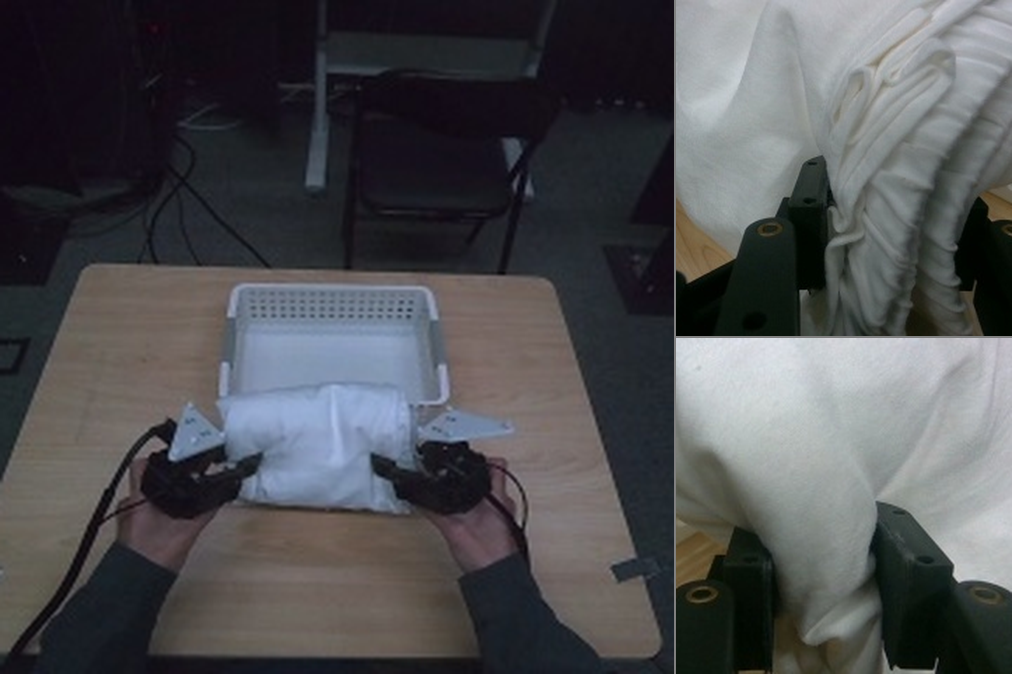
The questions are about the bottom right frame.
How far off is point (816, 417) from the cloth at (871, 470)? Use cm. 2.0 cm
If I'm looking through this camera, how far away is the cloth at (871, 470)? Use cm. 9.3 cm
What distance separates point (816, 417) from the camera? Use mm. 82 mm
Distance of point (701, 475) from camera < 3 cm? no
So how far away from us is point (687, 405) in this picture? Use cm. 7.6 cm
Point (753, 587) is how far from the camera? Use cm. 7.5 cm
